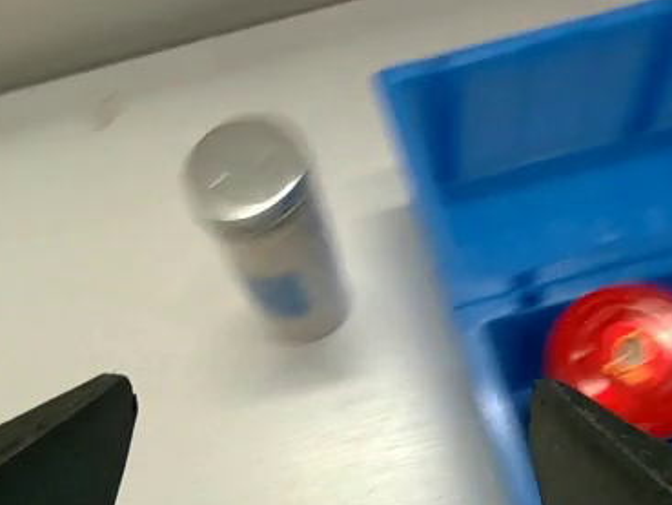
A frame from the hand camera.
is point (22,170) further away than 100 centimetres from cam
True or false? false
What's the depth of point (126,312) in this frame? approximately 48.4 centimetres
Taking 36 centimetres as the threshold, is point (498,154) beyond it from the camera? True or false? true
